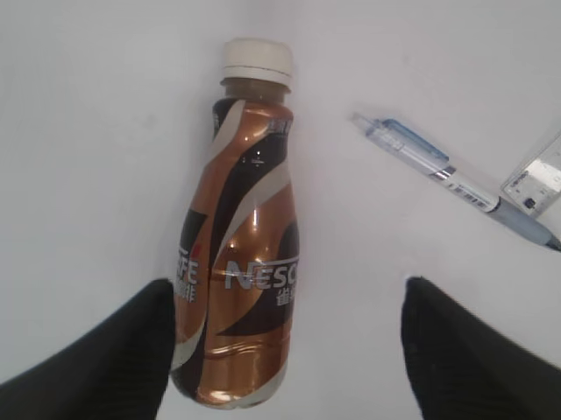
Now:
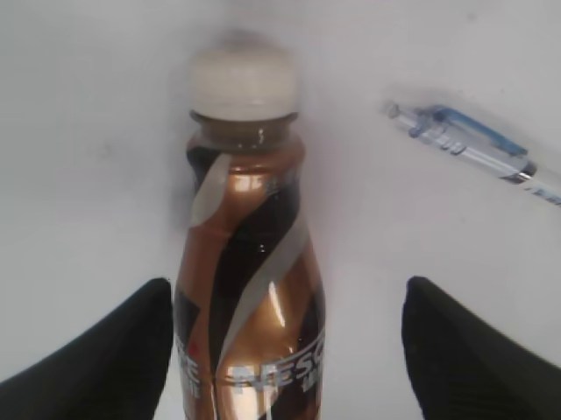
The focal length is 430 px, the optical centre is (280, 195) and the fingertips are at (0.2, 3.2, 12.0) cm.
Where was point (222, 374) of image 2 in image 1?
[217, 267]
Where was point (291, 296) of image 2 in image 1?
[274, 214]
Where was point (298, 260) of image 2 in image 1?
[281, 191]
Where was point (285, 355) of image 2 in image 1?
[266, 260]
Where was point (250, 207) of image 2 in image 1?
[254, 140]
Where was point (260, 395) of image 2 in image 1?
[244, 293]
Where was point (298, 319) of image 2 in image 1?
[278, 236]
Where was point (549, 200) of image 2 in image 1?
[466, 197]
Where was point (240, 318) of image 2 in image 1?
[236, 221]
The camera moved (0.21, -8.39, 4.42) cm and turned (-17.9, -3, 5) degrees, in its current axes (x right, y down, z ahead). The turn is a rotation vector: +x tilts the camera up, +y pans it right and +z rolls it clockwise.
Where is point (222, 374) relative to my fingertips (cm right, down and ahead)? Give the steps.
Match in image 1: (217, 267)
Lens distortion: small
Corrected for the turn = (217, 267) rotated by (17.9, 3, -5) degrees = (241, 136)
Disparity in y = 136 - 374 = -238 px
Pixels from centre = 136 - 195 = -59 px
Depth = (focal length × move down - pixels from centre × move ahead) / disparity = (430 × (-8.39) - (-59) × 4.42) / (-238) = (-3607.7 - (-260.78)) / (-238) = -3346.92 / (-238) = 14.1 cm
Right of the camera = (x - centre x) × depth / focal length = (222 - 280) × 14.1 / 430 = -1.9 cm
Down from the camera = (y - centre y) × depth / focal length = (374 - 195) × 14.1 / 430 = 5.9 cm
From the fingertips = (right, down, depth) - fingertips = (-1.9, 5.9, 14.1) - (0.2, 3.2, 12.0) = (-2.1, 2.7, 2.1) cm
Between the fingers? no
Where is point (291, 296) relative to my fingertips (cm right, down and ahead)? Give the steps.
Match in image 1: (274, 214)
Lens distortion: small
Corrected for the turn = (274, 214) rotated by (17.9, 3, -5) degrees = (293, 76)
Disparity in y = 76 - 296 = -220 px
Pixels from centre = 76 - 195 = -119 px
Depth = (focal length × move down - pixels from centre × move ahead) / disparity = (430 × (-8.39) - (-119) × 4.42) / (-220) = (-3607.7 - (-525.98)) / (-220) = -3081.72 / (-220) = 14.0 cm
Right of the camera = (x - centre x) × depth / focal length = (291 - 280) × 14.0 / 430 = 0.4 cm
Down from the camera = (y - centre y) × depth / focal length = (296 - 195) × 14.0 / 430 = 3.3 cm
From the fingertips = (right, down, depth) - fingertips = (0.4, 3.3, 14.0) - (0.2, 3.2, 12.0) = (0.2, 0.1, 2.0) cm
Between the fingers? no
